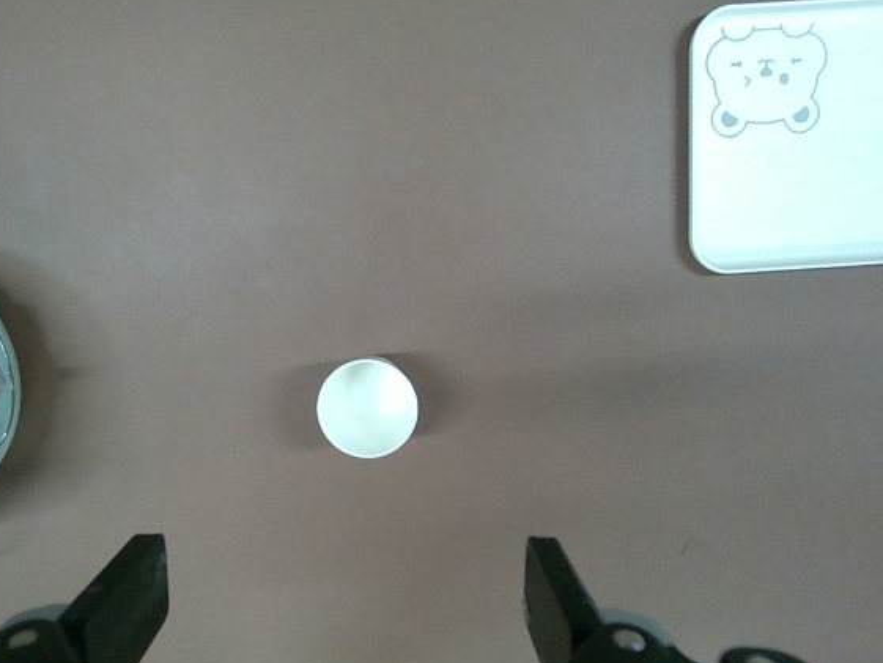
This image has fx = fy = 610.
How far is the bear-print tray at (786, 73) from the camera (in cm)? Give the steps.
Real size ≈ 22.1 cm
Edge pixels: (786, 3), (786, 268)
Size in pixels = 268 − 3 = 265 px
Distance = focal length × real size ÷ size in pixels = 610 × 22.1 ÷ 265 = 50.9 cm
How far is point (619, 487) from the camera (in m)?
0.56
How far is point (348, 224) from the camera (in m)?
0.53
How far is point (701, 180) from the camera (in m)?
0.53
